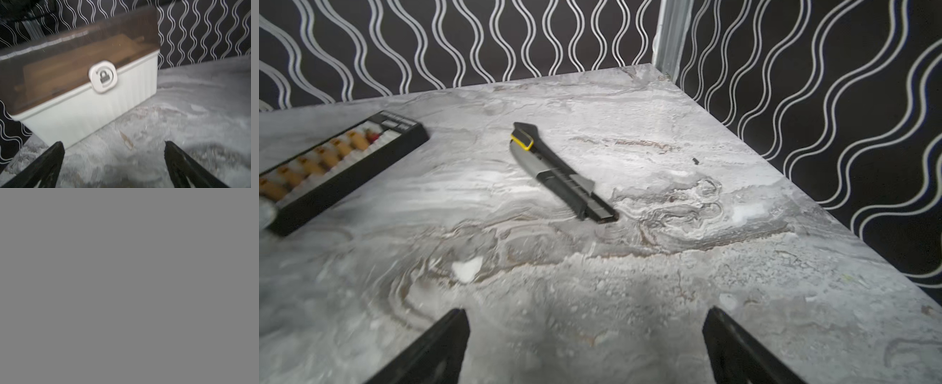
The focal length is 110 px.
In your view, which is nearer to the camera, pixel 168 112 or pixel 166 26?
pixel 168 112

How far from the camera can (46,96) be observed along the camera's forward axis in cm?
15.6

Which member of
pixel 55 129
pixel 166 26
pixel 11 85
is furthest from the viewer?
pixel 166 26

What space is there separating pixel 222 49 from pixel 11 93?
66.0 cm

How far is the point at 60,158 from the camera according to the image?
8.9cm

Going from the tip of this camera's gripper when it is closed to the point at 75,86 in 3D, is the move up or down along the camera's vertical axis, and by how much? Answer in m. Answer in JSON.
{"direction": "up", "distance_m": 0.058}

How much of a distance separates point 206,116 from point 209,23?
0.357 m

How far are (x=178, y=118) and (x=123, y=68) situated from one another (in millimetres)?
170

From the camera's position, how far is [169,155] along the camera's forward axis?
0.095 meters

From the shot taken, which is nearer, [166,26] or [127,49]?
[127,49]

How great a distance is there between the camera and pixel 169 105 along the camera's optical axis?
298 mm

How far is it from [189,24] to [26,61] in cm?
51.4

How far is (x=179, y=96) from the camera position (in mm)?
317

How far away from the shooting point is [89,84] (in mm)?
186

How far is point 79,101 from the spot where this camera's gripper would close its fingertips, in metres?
0.128

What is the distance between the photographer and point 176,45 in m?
0.453

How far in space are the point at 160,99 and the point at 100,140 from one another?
19.7cm

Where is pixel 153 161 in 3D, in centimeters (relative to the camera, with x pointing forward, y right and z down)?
(20.1, 4.8, 11.2)

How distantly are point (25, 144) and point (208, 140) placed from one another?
43.5 centimetres

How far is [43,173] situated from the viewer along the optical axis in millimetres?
69

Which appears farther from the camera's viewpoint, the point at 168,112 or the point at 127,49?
the point at 168,112

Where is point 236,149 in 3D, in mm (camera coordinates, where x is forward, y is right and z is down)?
(199, 181, 86)

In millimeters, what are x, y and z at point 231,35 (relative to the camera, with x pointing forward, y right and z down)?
(432, 398, -211)

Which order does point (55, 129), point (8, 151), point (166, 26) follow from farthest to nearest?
point (166, 26) → point (8, 151) → point (55, 129)

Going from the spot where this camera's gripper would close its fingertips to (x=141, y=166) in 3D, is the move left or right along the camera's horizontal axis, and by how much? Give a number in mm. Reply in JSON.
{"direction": "right", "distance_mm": 37}

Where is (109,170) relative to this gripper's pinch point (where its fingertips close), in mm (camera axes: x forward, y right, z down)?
(101, -20, 85)

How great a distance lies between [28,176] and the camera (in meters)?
0.057
